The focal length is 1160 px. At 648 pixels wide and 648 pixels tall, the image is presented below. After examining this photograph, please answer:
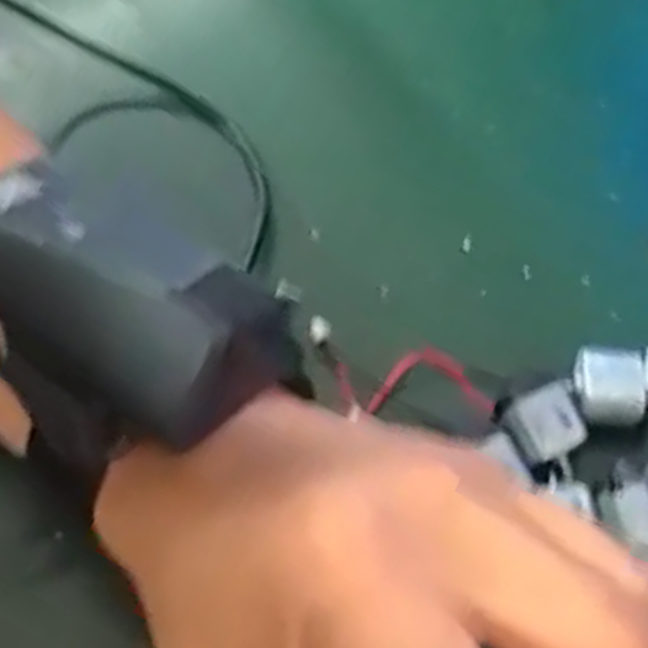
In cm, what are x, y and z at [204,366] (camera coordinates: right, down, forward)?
(-2.0, 0.7, 20.1)

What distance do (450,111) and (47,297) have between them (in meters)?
0.187

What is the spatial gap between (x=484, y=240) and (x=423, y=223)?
0.020 m

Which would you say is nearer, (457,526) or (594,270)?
(457,526)

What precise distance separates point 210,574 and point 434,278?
15.3 cm

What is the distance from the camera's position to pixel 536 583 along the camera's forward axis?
200mm

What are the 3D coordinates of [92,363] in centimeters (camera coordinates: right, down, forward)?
(-4.2, 0.7, 21.3)

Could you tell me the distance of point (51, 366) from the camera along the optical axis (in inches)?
8.69

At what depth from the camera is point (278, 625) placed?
196 mm

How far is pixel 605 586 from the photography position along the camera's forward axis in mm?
203

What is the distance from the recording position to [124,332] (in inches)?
8.23

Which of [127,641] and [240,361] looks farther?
[127,641]

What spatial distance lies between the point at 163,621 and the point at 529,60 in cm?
22.6

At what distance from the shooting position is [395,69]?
37.9 cm

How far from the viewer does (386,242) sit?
351 mm

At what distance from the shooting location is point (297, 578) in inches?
7.57

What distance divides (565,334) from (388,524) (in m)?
0.150

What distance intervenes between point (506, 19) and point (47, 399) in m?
0.223

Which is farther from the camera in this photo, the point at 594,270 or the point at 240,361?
the point at 594,270

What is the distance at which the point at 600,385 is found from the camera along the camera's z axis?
305 mm

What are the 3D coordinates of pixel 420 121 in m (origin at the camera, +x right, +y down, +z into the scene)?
(0.031, -0.065, 0.368)
